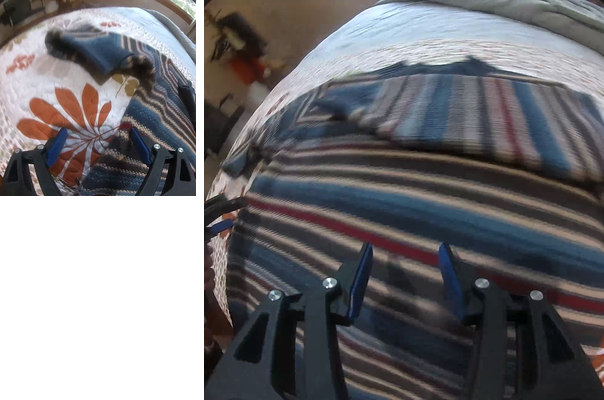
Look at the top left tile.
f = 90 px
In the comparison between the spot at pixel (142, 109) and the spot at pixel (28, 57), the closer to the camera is the spot at pixel (142, 109).
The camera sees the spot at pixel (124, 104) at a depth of 15.0 cm.
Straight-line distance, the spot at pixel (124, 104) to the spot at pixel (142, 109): 3.1 cm.
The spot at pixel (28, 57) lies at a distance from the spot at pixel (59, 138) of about 20.0 cm.
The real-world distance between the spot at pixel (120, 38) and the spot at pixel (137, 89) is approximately 15.2 cm.
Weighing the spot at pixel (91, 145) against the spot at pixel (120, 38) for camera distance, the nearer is the spot at pixel (91, 145).
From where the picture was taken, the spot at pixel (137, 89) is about 16.3 cm away.
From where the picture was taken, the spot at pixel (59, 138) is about 8.7 cm away.
